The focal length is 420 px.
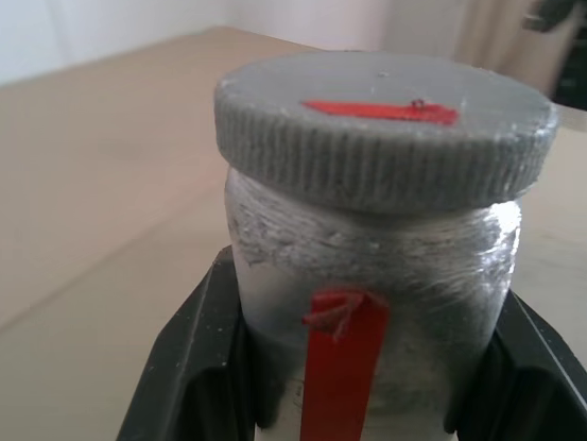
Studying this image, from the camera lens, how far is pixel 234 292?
0.07m

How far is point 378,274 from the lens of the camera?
5.4 cm

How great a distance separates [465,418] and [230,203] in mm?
53

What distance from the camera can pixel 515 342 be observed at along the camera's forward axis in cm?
6.2

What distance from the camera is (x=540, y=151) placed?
54 mm

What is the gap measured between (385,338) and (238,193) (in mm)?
28

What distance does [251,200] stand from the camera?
0.06 metres

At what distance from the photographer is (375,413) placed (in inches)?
2.43

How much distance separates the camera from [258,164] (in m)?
0.05

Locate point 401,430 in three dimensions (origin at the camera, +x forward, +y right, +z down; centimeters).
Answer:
(6.4, 1.7, 3.3)

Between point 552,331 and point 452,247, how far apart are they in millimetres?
27

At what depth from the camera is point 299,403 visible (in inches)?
2.53

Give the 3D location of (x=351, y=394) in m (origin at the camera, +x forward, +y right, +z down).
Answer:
(0.060, 0.008, 0.025)

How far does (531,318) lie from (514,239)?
0.02 meters

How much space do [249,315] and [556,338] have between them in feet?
0.16

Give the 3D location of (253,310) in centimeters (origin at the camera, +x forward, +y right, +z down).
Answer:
(6.2, -0.6, 1.3)

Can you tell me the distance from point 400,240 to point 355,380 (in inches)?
0.85

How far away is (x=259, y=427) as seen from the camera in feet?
0.24
